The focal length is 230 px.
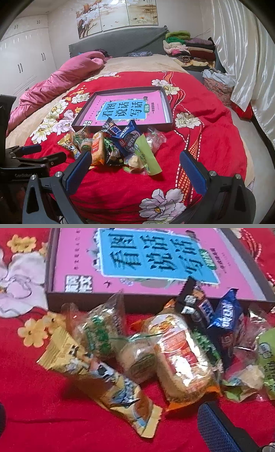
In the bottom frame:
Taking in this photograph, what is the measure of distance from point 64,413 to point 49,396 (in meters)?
0.019

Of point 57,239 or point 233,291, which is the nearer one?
point 233,291

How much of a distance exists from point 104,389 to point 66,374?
0.112 feet

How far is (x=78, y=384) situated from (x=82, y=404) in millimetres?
19

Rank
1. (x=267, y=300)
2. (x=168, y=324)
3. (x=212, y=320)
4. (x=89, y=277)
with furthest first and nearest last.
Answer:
(x=267, y=300)
(x=89, y=277)
(x=212, y=320)
(x=168, y=324)

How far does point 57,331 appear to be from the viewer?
0.572 ft

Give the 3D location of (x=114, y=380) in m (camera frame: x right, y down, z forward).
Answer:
(-0.017, 0.031, 0.170)

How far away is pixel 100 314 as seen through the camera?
19.2 cm

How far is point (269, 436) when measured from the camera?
8.29 inches

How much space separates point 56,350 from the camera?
0.527ft

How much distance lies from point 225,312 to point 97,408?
158 mm

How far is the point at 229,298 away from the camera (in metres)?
0.237

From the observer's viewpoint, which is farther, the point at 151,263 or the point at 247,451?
the point at 151,263

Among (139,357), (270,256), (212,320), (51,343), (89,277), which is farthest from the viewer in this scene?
(270,256)

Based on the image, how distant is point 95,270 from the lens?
10.61 inches

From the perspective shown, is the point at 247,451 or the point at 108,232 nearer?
the point at 247,451

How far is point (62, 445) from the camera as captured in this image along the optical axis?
16.3 cm

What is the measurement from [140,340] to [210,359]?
2.72 inches

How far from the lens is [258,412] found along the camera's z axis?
0.220 metres

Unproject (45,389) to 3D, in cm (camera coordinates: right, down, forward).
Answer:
(-7.7, 4.2, 18.0)

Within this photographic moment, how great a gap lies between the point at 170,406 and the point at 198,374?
3.6 cm

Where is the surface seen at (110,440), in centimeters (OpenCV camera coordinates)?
(-2.0, 8.2, 17.4)

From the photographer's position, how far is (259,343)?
21.5cm
